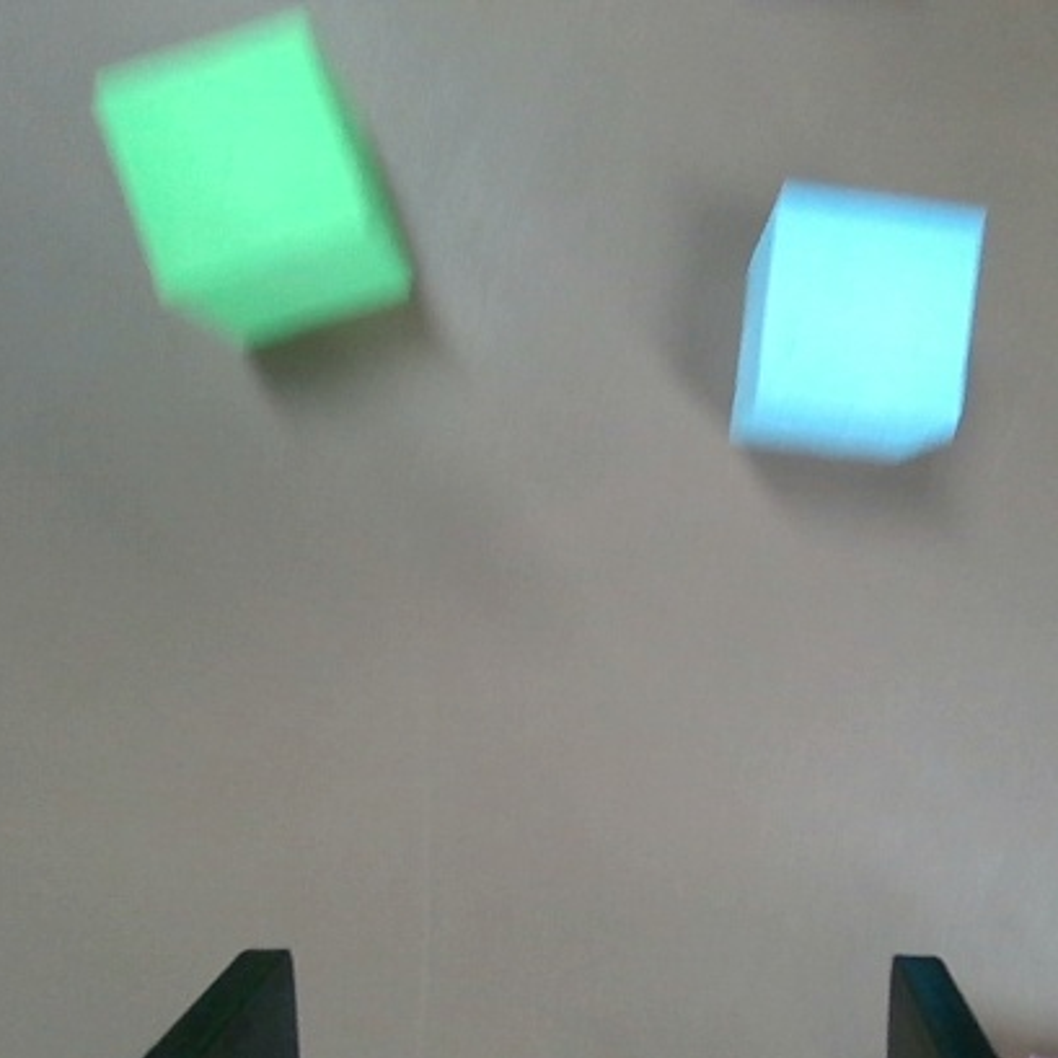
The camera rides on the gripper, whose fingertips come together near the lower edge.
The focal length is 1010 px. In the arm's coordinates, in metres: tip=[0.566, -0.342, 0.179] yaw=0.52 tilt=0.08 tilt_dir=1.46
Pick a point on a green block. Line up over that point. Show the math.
Green block: at (241, 156)
Spot straight below the gripper: (602, 797)
Error right in the image ≈ -0.097 m
Error up in the image ≈ 0.194 m
Image right, in the arm's axes = (cos(yaw), sin(yaw)) = (cos(0.52), sin(0.52)) = (0.868, 0.497)
Image up, in the arm's axes = (-sin(yaw), cos(yaw)) = (-0.497, 0.868)
Move = error right × image right + error up × image up = -0.097 × (0.868, 0.497) + 0.194 × (-0.497, 0.868) = (-0.181, 0.120) m
Goal = tip + move = (0.566, -0.342) + (-0.181, 0.120) = (0.385, -0.222) m
Distance to move = √((-0.181)² + 0.120²) = 0.217 m
Lined up before the move (within 0.02 m)? 0.217 ≥ 0.02, so no
